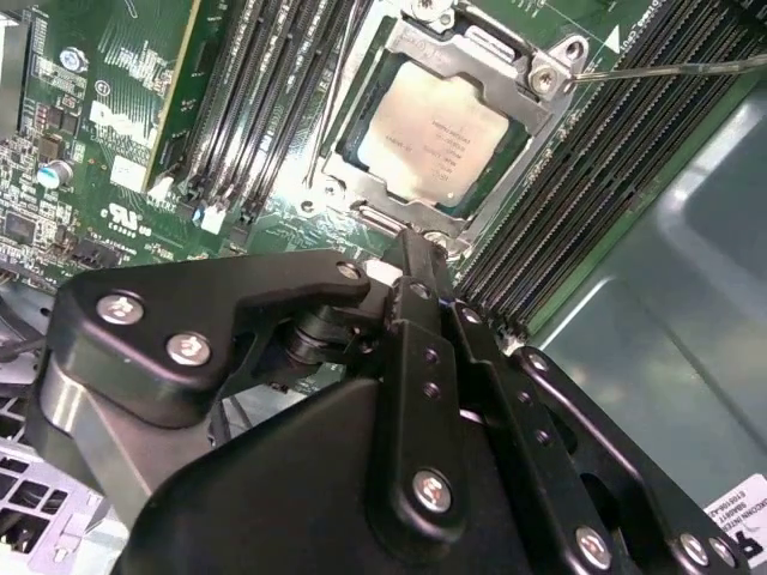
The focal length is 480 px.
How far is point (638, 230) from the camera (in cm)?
19.2
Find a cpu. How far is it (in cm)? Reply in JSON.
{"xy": [439, 145], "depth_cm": 17.0}
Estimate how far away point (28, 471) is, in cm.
21.5
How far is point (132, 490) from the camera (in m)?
0.062
